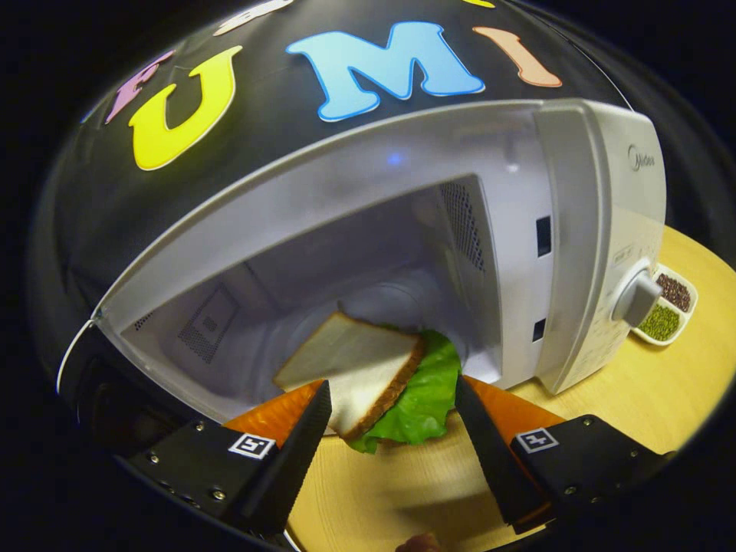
> Say the depth of the microwave oven near 509,230. Answer in mm.
92 mm
> depth from camera for the surface at 508,336
Answer in mm.
128 mm
> what is distance of the surface at 368,106 to the camera
Answer in mm.
322 mm
> 70 mm — is the surface at 518,339 closer than that to the camera? (Y/N)
N
> How far away from the viewer does the surface at 546,308 sit (mm)?
116 mm
> I'd like the distance from the camera to the surface at 550,218. Answer in mm.
88 mm
> What's the range from the camera to the surface at 491,374 (mm)?
157 mm
> What's the camera's distance to the surface at 540,191 (mm)?
81 mm
